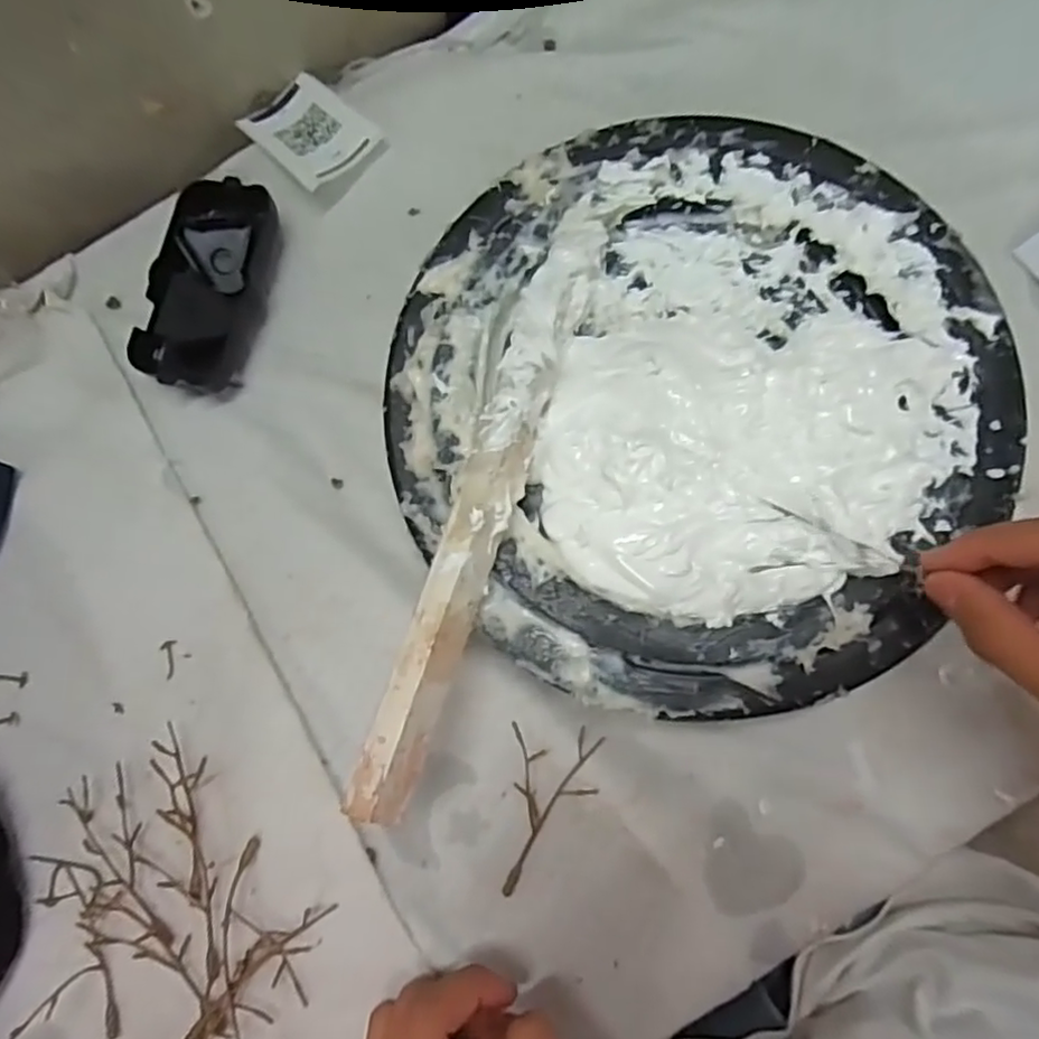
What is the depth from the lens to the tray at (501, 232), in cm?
32.1
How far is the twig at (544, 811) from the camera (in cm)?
31.0
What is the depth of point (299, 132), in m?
0.379
